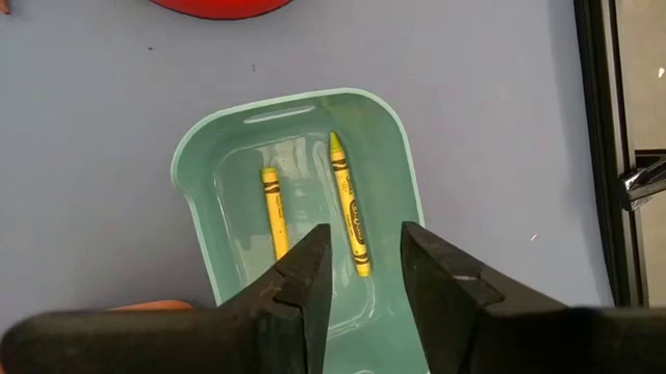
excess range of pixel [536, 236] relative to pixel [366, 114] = 9.1 centimetres
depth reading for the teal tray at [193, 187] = 15.1 centimetres
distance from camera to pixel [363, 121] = 17.2 centimetres
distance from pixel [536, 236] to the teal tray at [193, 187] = 24.4 centimetres
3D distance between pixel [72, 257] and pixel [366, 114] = 16.7 centimetres
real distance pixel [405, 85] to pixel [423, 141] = 3.8 centimetres
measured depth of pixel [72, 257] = 17.3 centimetres
